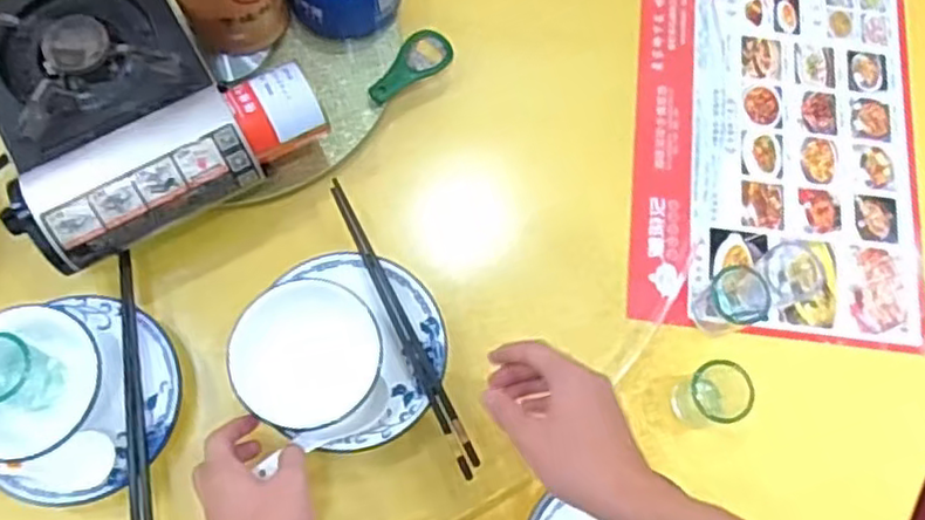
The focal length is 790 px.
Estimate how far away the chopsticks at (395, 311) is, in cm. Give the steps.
Endpoints: (332, 182), (472, 469)
Real size ≈ 26.5 cm
Apparent size = √((472 − 332)² + (469 − 182)²) = 319 px
Distance from the camera = focal length × real size ÷ apparent size = 790 × 26.5 ÷ 319 = 65.6 cm
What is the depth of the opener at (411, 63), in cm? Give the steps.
Endpoints: (368, 93), (451, 45)
Real size ≈ 9.3 cm
Apparent size = √((451 − 368)² + (93 − 45)²) = 96 px
Distance from the camera = focal length × real size ÷ apparent size = 790 × 9.3 ÷ 96 = 76.5 cm
